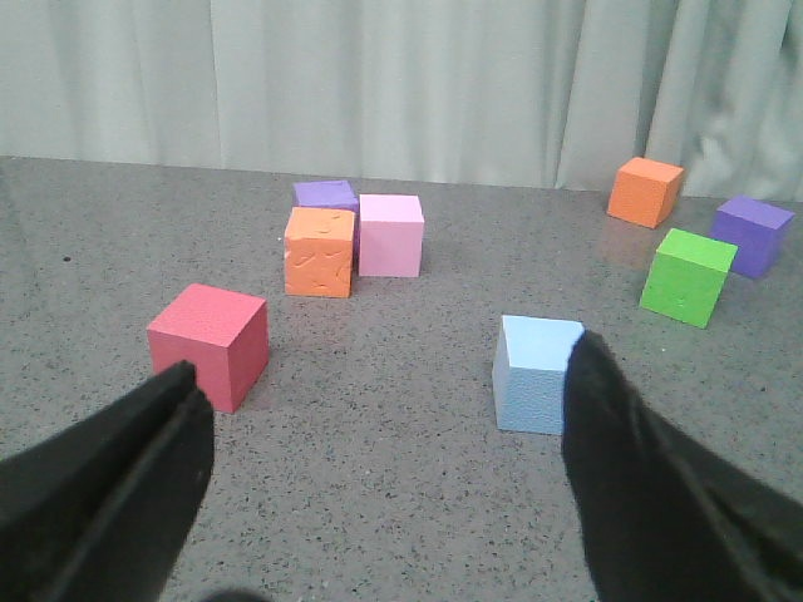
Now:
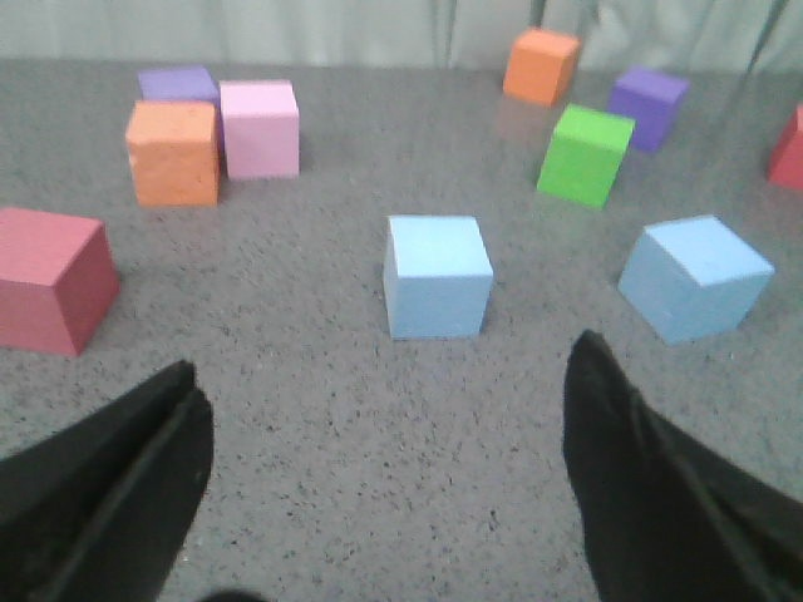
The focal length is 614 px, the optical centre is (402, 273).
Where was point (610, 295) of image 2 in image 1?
[713, 411]
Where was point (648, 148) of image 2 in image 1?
[751, 274]
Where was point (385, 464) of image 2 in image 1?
[491, 542]
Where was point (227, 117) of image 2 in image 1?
[364, 222]
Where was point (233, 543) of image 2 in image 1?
[354, 591]
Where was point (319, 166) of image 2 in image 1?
[436, 269]
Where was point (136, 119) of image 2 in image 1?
[291, 219]
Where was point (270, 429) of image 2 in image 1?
[388, 496]
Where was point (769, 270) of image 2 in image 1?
out of view
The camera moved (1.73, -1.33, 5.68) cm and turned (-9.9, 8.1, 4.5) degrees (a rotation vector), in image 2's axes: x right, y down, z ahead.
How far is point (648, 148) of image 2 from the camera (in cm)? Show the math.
Match in image 1: (751, 274)
Lens distortion: small
Corrected for the turn = (751, 274) rotated by (9.9, -8.1, -4.5) degrees = (644, 147)
Disparity in x = 644 - 648 = -4 px, too small to triangulate
Depth by eye ≈ 62.2 cm
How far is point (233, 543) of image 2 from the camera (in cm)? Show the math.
Match in image 1: (354, 591)
Lens distortion: small
Corrected for the turn = (354, 591) rotated by (9.9, -8.1, -4.5) degrees = (292, 476)
Disparity in y = 476 - 543 = -67 px
Pixels from centre = 476 - 273 = 203 px
Depth = (focal length · move down - pixels from centre · move ahead) / disparity = (614 · (-1.33) - 203 · 5.68) / (-67) = (-816.62 - 1153.04) / (-67) = -1969.66 / (-67) = 29.4 cm
